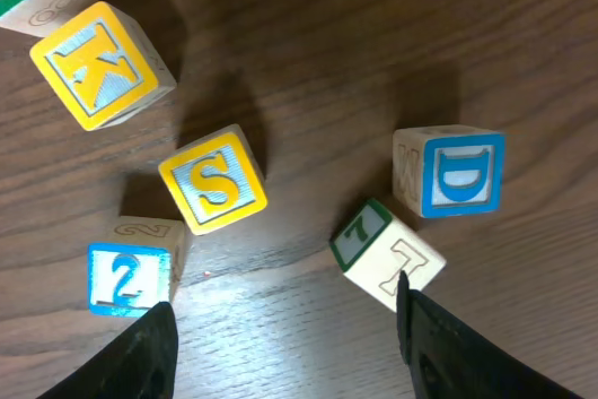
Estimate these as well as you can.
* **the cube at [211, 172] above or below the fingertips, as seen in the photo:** above
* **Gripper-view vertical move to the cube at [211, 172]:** up
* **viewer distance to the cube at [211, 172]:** 5.0 inches
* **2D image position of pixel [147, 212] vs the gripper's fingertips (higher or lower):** higher
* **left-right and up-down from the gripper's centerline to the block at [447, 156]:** right: 2.4 inches / up: 1.1 inches
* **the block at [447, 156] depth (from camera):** 5.2 inches
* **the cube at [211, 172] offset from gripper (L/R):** left: 0.9 inches
